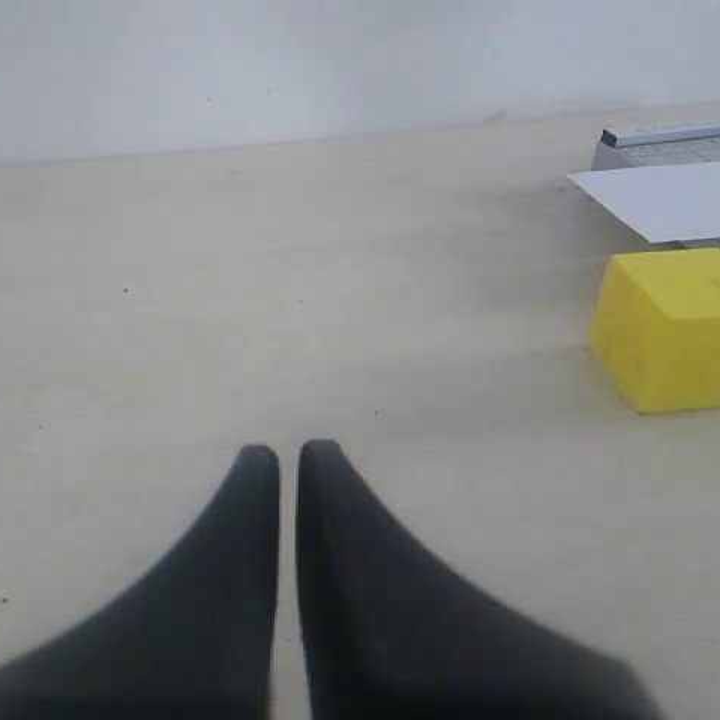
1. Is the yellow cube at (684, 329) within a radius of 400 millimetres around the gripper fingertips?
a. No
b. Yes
b
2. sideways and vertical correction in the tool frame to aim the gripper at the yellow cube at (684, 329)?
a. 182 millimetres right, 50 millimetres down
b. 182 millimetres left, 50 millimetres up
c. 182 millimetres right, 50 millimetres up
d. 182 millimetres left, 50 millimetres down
a
